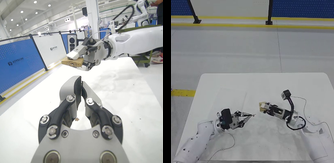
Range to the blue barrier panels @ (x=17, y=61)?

69.4 inches.

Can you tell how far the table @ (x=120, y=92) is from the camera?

11.0 inches.

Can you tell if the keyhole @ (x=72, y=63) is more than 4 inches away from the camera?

Yes.

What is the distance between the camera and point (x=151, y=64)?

63.6 inches.

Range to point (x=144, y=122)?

6.9 inches.

